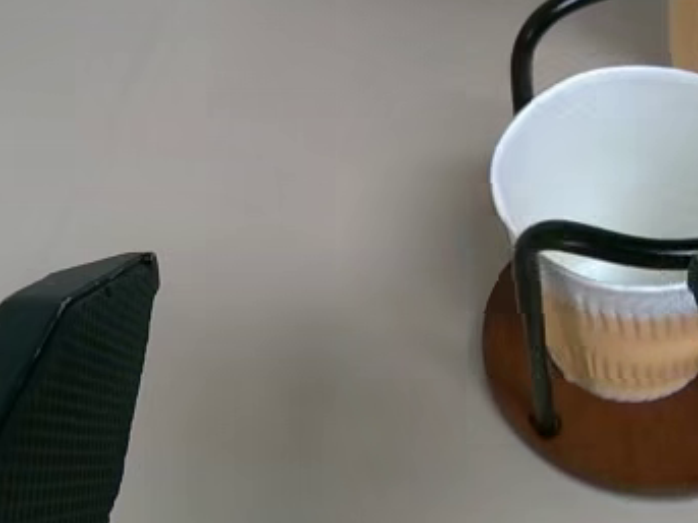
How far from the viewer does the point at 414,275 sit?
31.2cm

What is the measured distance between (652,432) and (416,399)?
0.08 meters

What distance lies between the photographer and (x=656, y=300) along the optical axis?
20.3cm

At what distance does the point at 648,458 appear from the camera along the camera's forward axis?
253 mm

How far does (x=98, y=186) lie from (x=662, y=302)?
0.27 meters

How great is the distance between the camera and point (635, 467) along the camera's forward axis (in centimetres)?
25.3

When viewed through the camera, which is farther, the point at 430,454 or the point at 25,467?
the point at 430,454

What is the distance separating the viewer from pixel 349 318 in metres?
0.31

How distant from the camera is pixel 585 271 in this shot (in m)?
0.22

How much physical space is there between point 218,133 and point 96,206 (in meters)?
0.07

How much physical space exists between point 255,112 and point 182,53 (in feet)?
0.23

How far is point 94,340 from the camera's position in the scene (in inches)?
3.24

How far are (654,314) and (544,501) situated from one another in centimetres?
8.1

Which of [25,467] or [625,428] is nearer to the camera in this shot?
[25,467]

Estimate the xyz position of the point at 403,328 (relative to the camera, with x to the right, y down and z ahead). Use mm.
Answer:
(20, 25, 300)

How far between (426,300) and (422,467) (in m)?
0.06

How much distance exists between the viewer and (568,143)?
235mm

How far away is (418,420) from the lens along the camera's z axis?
281mm

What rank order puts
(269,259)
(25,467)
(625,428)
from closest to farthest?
(25,467) → (625,428) → (269,259)

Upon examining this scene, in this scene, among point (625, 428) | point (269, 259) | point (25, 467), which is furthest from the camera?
point (269, 259)

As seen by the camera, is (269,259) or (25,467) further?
(269,259)

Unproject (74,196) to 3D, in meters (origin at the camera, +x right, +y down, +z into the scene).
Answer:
(-0.131, -0.031, 0.378)

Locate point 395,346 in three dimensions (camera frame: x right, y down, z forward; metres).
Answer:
(0.017, 0.031, 0.297)
